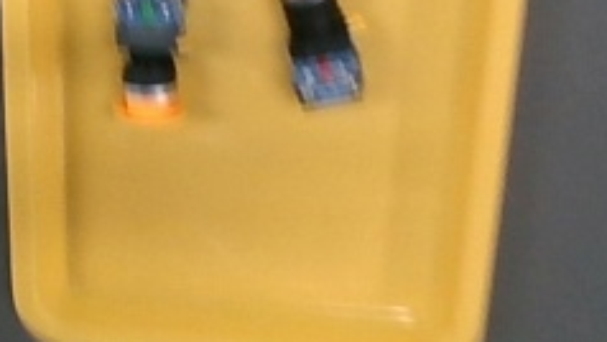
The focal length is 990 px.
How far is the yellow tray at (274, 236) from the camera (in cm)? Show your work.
Real size ≈ 26.5 cm
Edges: (5, 56), (512, 78)
Size in pixels = sqrt((512 - 5)^2 + (78 - 56)^2) = 507 px
Distance from the camera = focal length * real size / size in pixels = 990 * 26.5 / 507 = 51.7 cm
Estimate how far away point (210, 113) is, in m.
0.554
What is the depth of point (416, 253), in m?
0.565
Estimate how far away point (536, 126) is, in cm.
53.7
